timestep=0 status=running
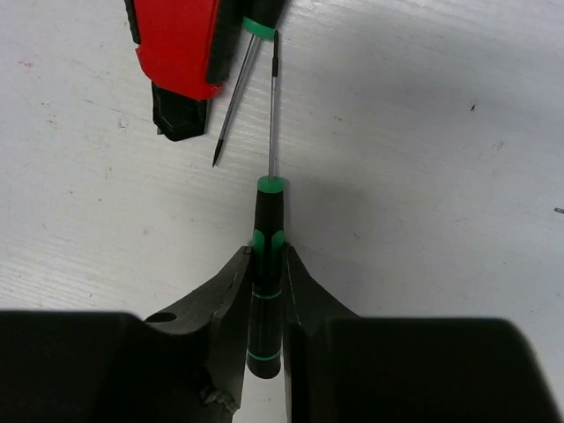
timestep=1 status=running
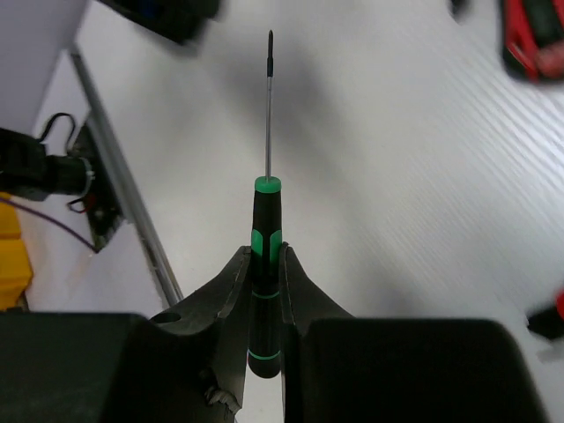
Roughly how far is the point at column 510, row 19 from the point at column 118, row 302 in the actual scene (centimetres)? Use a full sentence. As the crow flies, the point at column 510, row 19 to the point at column 118, row 302 is 54.9cm.
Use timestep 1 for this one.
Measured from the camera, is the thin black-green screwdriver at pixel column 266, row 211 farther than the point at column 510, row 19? nope
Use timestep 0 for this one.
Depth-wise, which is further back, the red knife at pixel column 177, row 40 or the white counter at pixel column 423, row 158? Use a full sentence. Out of the red knife at pixel column 177, row 40 and the white counter at pixel column 423, row 158, the one further from the camera is the white counter.
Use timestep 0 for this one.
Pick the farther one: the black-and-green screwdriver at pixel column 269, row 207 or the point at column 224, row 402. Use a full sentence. Between the point at column 224, row 402 and the black-and-green screwdriver at pixel column 269, row 207, the one that lies farther from the camera is the black-and-green screwdriver at pixel column 269, row 207.
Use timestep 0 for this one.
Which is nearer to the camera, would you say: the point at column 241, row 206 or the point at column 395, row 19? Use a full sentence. Of the point at column 395, row 19 and the point at column 241, row 206, the one nearer the lens is the point at column 395, row 19.
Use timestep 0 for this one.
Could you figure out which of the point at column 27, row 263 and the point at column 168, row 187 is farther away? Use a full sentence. Of the two, the point at column 27, row 263 and the point at column 168, row 187, the farther is the point at column 27, row 263.
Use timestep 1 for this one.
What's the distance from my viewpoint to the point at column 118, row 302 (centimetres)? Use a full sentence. The point at column 118, row 302 appears at a camera distance of 51.3cm.
